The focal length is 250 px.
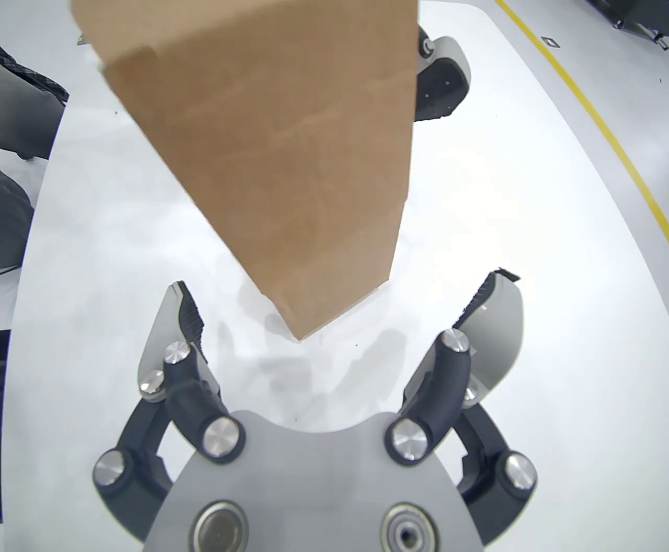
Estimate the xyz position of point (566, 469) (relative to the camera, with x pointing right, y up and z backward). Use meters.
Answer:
(0.192, -0.155, -0.167)

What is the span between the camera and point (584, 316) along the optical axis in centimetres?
20.3

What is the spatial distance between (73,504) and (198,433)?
8.44 inches

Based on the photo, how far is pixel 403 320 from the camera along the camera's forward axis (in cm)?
20.2

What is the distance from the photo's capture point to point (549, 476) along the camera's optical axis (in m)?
0.166

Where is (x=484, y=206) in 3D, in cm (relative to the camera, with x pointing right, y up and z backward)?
(16.2, 6.1, -23.6)

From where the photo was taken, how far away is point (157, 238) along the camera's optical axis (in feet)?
0.728

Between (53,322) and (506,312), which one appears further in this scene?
(53,322)

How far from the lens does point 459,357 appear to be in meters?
0.069

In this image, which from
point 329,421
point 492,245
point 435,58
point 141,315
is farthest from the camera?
point 492,245

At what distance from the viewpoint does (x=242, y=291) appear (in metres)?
0.208

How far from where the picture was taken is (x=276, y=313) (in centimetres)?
20.3

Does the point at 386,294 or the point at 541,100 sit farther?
the point at 541,100

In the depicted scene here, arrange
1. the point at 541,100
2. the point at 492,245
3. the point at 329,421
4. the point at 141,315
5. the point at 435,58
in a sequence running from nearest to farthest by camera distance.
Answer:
the point at 435,58, the point at 329,421, the point at 141,315, the point at 492,245, the point at 541,100

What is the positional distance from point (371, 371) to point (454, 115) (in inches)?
11.42

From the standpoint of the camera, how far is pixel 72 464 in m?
0.167

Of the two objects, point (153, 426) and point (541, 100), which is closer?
point (153, 426)

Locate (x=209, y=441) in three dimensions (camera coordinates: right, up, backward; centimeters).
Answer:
(-2.5, -4.0, -5.7)

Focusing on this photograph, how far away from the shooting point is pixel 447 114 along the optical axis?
0.173 meters

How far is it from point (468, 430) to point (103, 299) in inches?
10.23

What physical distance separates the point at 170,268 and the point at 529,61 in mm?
2318

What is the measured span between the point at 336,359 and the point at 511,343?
139 mm

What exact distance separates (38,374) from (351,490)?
0.868ft
